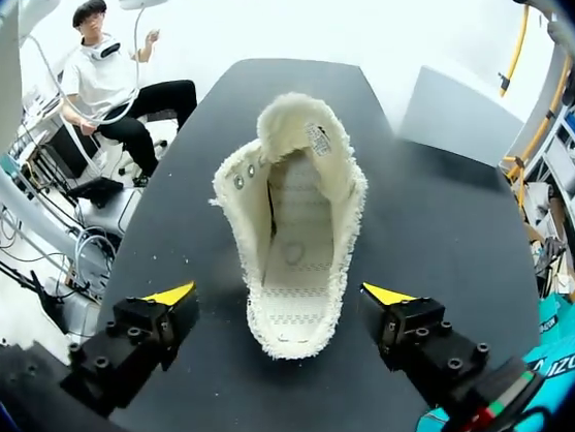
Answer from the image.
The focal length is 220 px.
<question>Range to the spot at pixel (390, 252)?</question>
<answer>Around 21.5 cm.</answer>
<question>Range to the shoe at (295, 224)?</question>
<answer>Around 22.1 cm.</answer>
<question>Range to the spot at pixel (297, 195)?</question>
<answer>Around 24.2 cm.</answer>
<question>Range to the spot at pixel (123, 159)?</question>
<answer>Around 132.4 cm.</answer>
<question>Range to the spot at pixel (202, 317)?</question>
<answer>Around 17.6 cm.</answer>
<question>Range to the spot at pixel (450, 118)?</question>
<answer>Around 25.6 cm.</answer>
